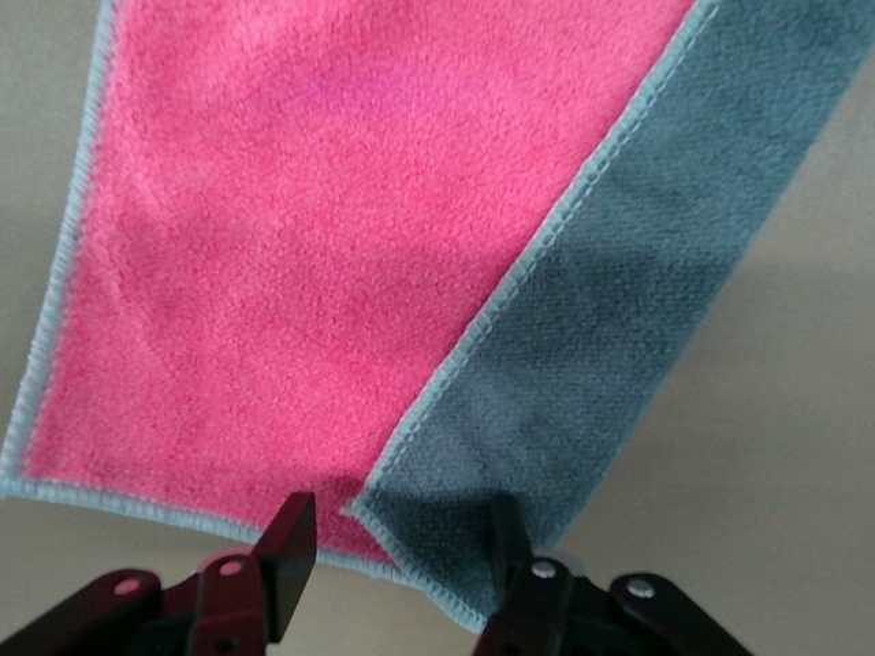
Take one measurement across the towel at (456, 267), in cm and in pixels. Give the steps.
True span ≈ 18.1 cm
Opposite edges: (73, 180), (698, 322)
Span in pixels = √((698 − 73)² + (322 − 180)²) = 641 px
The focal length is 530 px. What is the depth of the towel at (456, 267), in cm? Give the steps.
Depth = focal length × true span ÷ span in pixels = 530 × 18.1 ÷ 641 = 15.0 cm
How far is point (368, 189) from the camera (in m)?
0.146
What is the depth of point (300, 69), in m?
0.137
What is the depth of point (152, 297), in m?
0.151
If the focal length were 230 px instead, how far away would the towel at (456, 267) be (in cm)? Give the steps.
Depth = focal length × true span ÷ span in pixels = 230 × 18.1 ÷ 641 = 6.5 cm
